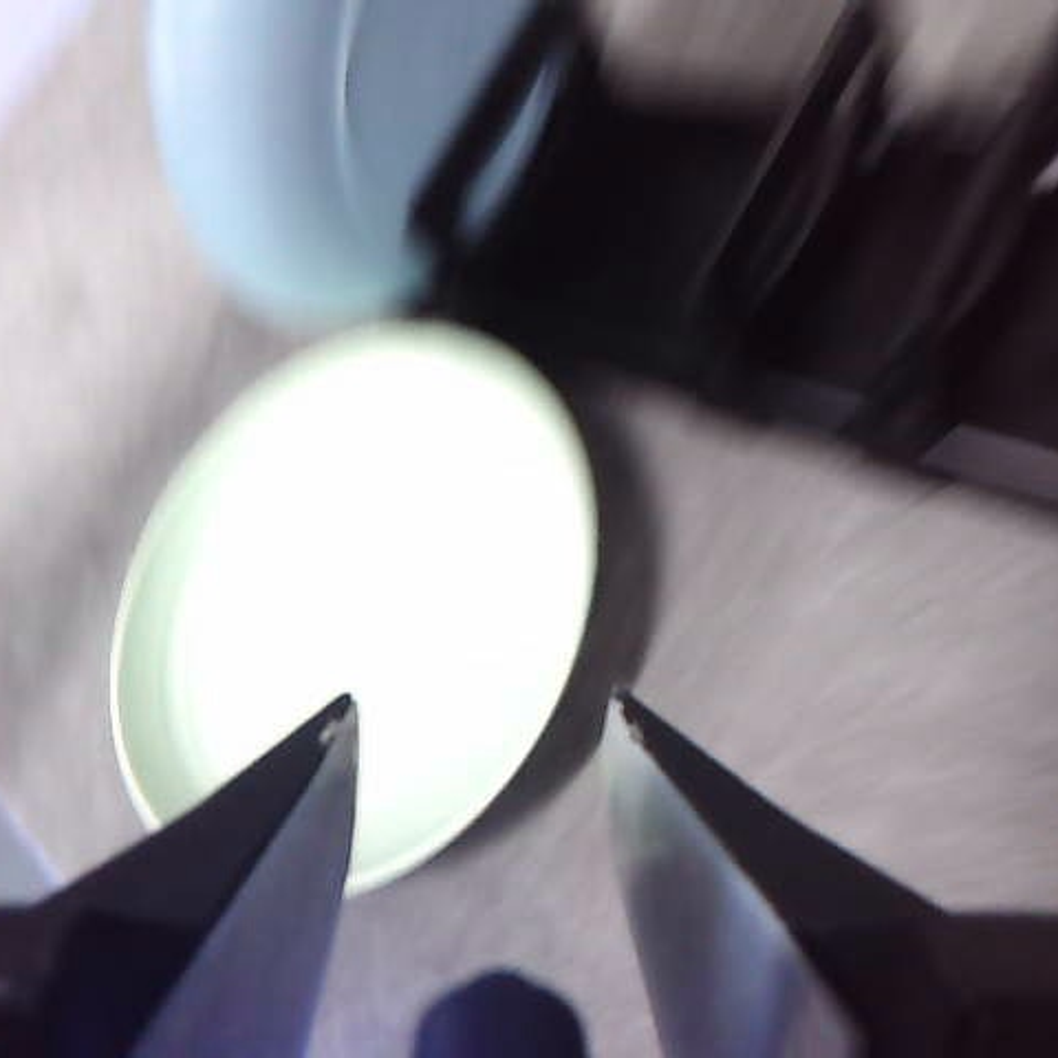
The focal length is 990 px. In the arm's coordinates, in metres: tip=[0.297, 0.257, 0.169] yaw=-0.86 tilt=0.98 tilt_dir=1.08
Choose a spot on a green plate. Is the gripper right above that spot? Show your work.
Green plate: pixel (369, 585)
Spot straight below the gripper: (766, 894)
Gap right in the picture ≈ -0.128 m
Gap up in the picture ≈ 0.115 m
Picture right, in the arm's axes = (cos(yaw), sin(yaw)) = (cos(-0.86), sin(-0.86)) = (0.652, -0.758)
Picture up, in the arm's axes = (-sin(yaw), cos(yaw)) = (0.758, 0.652)
Move = gap right × picture right + gap up × picture up = -0.128 × (0.652, -0.758) + 0.115 × (0.758, 0.652) = (0.004, 0.172) m
New position = tip + move = (0.297, 0.257) + (0.004, 0.172) = (0.301, 0.429) m
Distance to move = √(0.004² + 0.172²) = 0.172 m
Lined up (within 0.02 m)? 0.172 ≥ 0.02, so no
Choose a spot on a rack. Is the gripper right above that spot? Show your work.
Rack: pixel (821, 243)
Spot straight below the gripper: (766, 894)
Gap right in the picture ≈ 0.047 m
Gap up in the picture ≈ 0.179 m
Picture right, in the arm's axes = (cos(yaw), sin(yaw)) = (cos(-0.86), sin(-0.86)) = (0.652, -0.758)
Picture up, in the arm's axes = (-sin(yaw), cos(yaw)) = (0.758, 0.652)
Move = gap right × picture right + gap up × picture up = 0.047 × (0.652, -0.758) + 0.179 × (0.758, 0.652) = (0.166, 0.081) m
New position = tip + move = (0.297, 0.257) + (0.166, 0.081) = (0.463, 0.338) m
Distance to move = √(0.166² + 0.081²) = 0.185 m
Lined up (within 0.02 m)? 0.185 ≥ 0.02, so no
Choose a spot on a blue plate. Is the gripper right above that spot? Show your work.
Blue plate: pixel (314, 155)
Spot straight below the gripper: (766, 894)
Gap right in the picture ≈ -0.072 m
Gap up in the picture ≈ 0.183 m
Picture right, in the arm's axes = (cos(yaw), sin(yaw)) = (cos(-0.86), sin(-0.86)) = (0.652, -0.758)
Picture up, in the arm's axes = (-sin(yaw), cos(yaw)) = (0.758, 0.652)
Move = gap right × picture right + gap up × picture up = -0.072 × (0.652, -0.758) + 0.183 × (0.758, 0.652) = (0.092, 0.174) m
New position = tip + move = (0.297, 0.257) + (0.092, 0.174) = (0.389, 0.431) m
Distance to move = √(0.092² + 0.174²) = 0.197 m
Lined up (within 0.02 m)? 0.197 ≥ 0.02, so no
